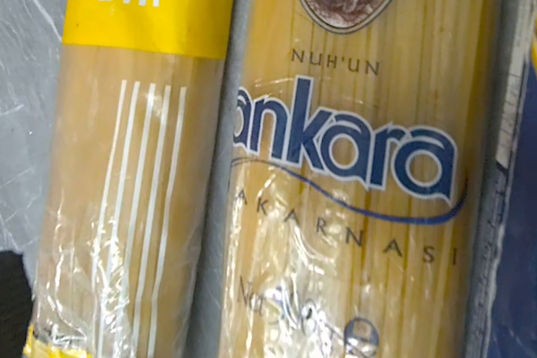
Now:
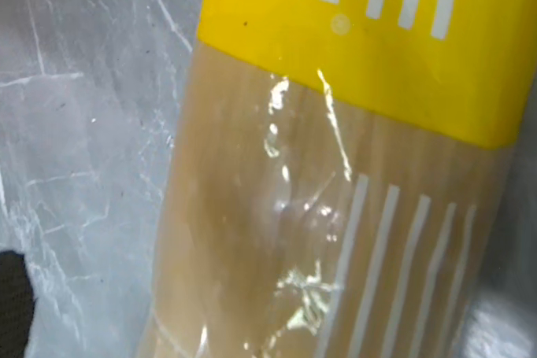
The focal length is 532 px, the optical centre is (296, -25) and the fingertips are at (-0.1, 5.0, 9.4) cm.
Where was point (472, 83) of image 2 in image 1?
[172, 23]
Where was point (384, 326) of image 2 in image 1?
[139, 155]
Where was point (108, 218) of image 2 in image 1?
[41, 195]
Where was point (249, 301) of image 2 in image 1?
[82, 168]
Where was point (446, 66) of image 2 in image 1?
[160, 18]
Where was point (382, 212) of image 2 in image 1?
[132, 95]
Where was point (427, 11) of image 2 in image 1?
out of view
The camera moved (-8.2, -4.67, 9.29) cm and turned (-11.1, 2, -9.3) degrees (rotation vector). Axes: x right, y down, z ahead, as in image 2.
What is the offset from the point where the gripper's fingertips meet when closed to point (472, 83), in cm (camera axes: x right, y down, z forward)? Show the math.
In image 1: (172, 23)
Lens distortion: small
With the camera's turn undone = (172, 23) rotated by (11.1, -2, 9.3) degrees = (154, -103)
Shift in x = 154 - 472 = -318 px
Pixels from centre = 154 - 296 = -142 px
Depth = (focal length × move right - pixels from centre × move ahead) / shift = (532 × (-8.2) - (-142) × 9.29) / (-318) = (-4362.4 - (-1319.18)) / (-318) = -3043.22 / (-318) = 9.6 cm
Right of the camera = (x - centre x) × depth / focal length = (472 - 296) × 9.6 / 532 = 3.2 cm
Down from the camera = (y - centre y) × depth / focal length = (83 - (-25)) × 9.6 / 532 = 1.9 cm
Offset = (right, down, depth) - fingertips = (3.2, 1.9, 9.6) - (-0.1, 5.0, 9.4) = (3.3, -3.1, 0.2) cm
Between the fingers? no
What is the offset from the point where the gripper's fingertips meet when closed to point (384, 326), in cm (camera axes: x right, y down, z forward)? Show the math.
In image 1: (139, 155)
Lens distortion: small
With the camera's turn undone = (139, 155) rotated by (11.1, -2, 9.3) degrees = (107, 20)
Shift in y = 20 - 326 = -306 px
Pixels from centre = 20 - (-25) = 45 px
Depth = (focal length × move down - pixels from centre × move ahead) / shift = (532 × (-4.67) - 45 × 9.29) / (-306) = (-2484.44 - 418.05) / (-306) = -2902.49 / (-306) = 9.5 cm
Right of the camera ≈ 1.6 cm
Down from the camera ≈ 5.9 cm
Offset = (right, down, depth) - fingertips = (1.6, 5.9, 9.5) - (-0.1, 5.0, 9.4) = (1.7, 0.9, 0.1) cm
Between the fingers? yes
